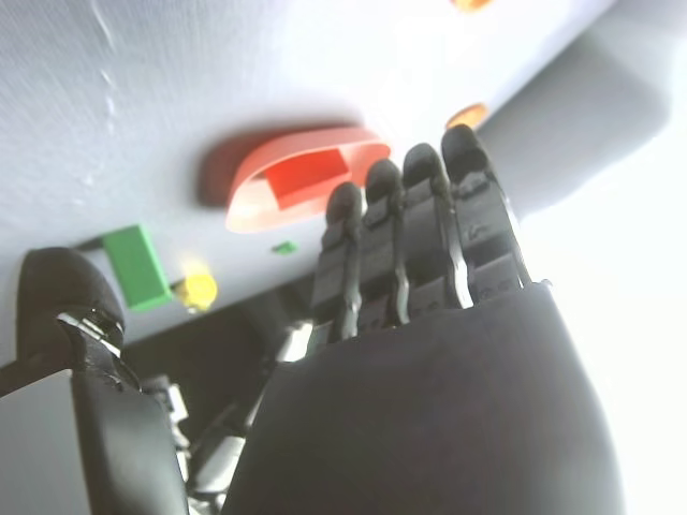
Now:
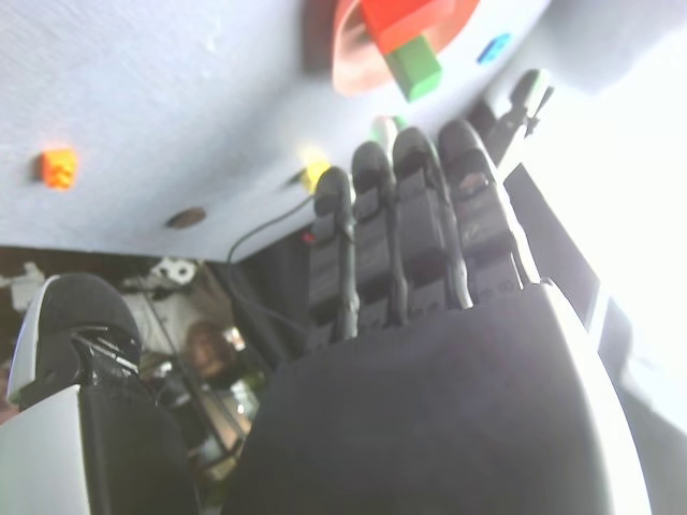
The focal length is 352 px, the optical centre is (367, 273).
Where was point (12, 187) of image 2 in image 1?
out of view
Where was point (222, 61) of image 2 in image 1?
[101, 193]
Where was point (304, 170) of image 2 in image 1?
[183, 280]
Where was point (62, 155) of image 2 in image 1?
out of view
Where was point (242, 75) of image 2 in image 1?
[122, 205]
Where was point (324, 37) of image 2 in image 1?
[222, 184]
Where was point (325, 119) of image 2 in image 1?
[215, 241]
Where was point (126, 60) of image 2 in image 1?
out of view
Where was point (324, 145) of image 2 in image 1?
[210, 260]
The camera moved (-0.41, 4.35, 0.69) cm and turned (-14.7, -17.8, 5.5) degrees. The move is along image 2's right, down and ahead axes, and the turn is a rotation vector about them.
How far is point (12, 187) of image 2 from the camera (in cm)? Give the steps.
In image 1: out of view, so can't triangulate
Depth ≈ 22.9 cm
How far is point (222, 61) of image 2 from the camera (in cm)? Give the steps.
In image 1: (101, 193)
Lens distortion: small
With the camera's turn undone = (101, 193) rotated by (14.7, 17.8, -5.5) degrees = (221, 132)
Parallax in y = 132 − 61 = 71 px
Pixels from centre = 132 − 273 = -141 px
Depth = (focal length × move down − pixels from centre × move ahead) ÷ parallax = (352 × 4.35 − (-141) × 0.69) ÷ 71 = (1531.2 − (-97.29)) ÷ 71 = 1628.49 ÷ 71 = 22.9 cm
